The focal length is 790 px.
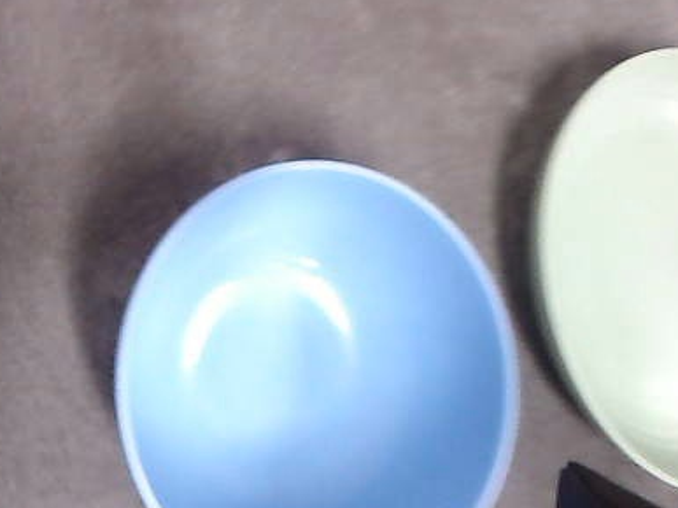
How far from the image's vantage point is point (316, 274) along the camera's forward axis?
0.960 feet

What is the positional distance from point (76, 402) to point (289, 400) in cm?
7.5

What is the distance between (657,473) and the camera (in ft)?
1.111

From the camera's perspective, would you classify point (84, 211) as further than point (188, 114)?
No

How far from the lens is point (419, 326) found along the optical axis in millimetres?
289

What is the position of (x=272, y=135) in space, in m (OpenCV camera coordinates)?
(-0.026, -0.045, 0.306)

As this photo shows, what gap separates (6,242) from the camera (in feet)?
0.830

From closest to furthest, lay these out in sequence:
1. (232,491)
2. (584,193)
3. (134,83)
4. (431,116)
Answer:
(232,491) → (134,83) → (431,116) → (584,193)

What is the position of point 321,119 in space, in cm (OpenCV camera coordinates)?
(-0.7, -5.3, 31.7)

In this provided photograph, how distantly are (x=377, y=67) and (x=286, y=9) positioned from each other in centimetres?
4.4

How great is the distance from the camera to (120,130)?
277 mm

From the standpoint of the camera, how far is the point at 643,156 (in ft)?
1.277

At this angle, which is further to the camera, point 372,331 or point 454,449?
point 372,331

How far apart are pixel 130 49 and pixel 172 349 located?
0.360 ft

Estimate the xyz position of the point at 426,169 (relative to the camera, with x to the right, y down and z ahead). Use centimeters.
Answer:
(3.6, -3.5, 33.7)

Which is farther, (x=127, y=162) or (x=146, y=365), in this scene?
(x=127, y=162)

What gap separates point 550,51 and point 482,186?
3.08 inches

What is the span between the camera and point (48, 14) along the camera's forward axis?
10.71 inches

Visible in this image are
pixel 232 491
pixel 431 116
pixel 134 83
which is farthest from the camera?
pixel 431 116

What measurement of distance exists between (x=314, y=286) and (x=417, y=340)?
42 millimetres

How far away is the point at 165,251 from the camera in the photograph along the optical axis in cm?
22.4

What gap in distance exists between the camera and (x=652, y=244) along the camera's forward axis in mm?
384

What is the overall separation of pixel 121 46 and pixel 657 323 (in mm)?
264
